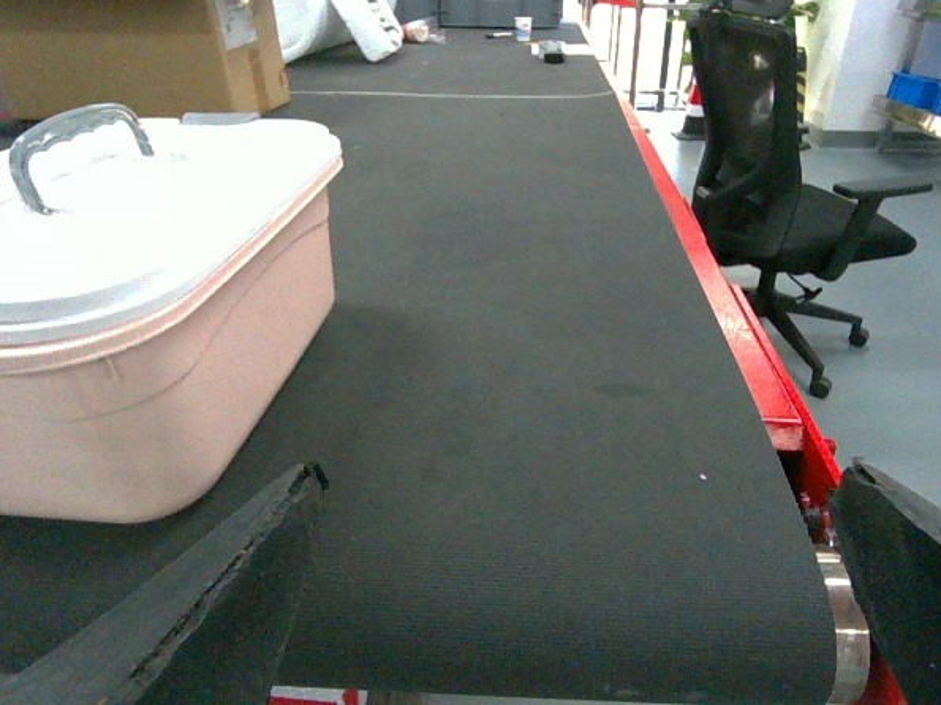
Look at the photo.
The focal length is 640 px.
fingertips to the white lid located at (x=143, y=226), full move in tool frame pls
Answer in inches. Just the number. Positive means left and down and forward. [+8.3, +1.8, +9.5]
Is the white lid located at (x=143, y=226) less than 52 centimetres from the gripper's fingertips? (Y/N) Y
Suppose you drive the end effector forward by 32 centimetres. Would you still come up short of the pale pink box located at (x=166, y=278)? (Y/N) N
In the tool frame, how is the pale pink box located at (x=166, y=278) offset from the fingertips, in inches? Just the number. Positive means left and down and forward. [+6.9, +2.1, +7.6]
